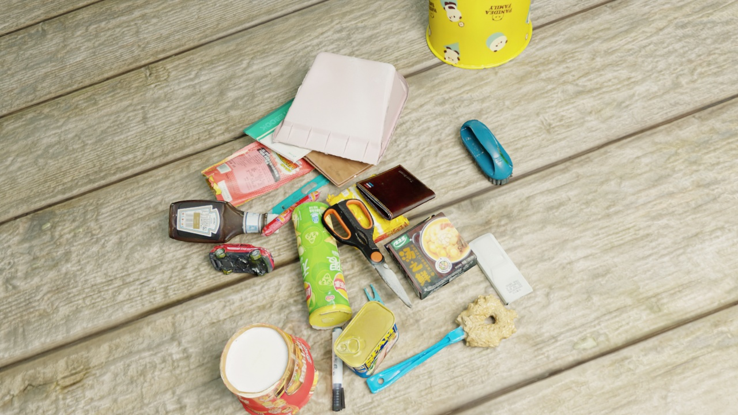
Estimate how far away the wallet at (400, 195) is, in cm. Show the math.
Edges: (356, 183), (434, 196)
Physical size across the view ≈ 14.3 cm
Size in the image = sqrt((434 - 356)^2 + (196 - 183)^2) = 79 px
Focal length ≈ 530 px
Distance from the camera = focal length * physical size / size in the image = 530 * 14.3 / 79 = 95.9 cm
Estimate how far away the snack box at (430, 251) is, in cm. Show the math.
Edges: (402, 272), (460, 233)
Physical size across the view ≈ 11.8 cm
Size in the image = sqrt((460 - 402)^2 + (272 - 233)^2) = 70 px
Distance from the camera = focal length * physical size / size in the image = 530 * 11.8 / 70 = 89.3 cm
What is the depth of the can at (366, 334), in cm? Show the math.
Edges: (390, 309), (346, 365)
Physical size across the view ≈ 10.9 cm
Size in the image = sqrt((390 - 346)^2 + (365 - 309)^2) = 71 px
Distance from the camera = focal length * physical size / size in the image = 530 * 10.9 / 71 = 81.4 cm
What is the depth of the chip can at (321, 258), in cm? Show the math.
Edges: (311, 201), (332, 328)
Physical size across the view ≈ 21.9 cm
Size in the image = sqrt((332 - 311)^2 + (328 - 201)^2) = 129 px
Distance from the camera = focal length * physical size / size in the image = 530 * 21.9 / 129 = 90.0 cm
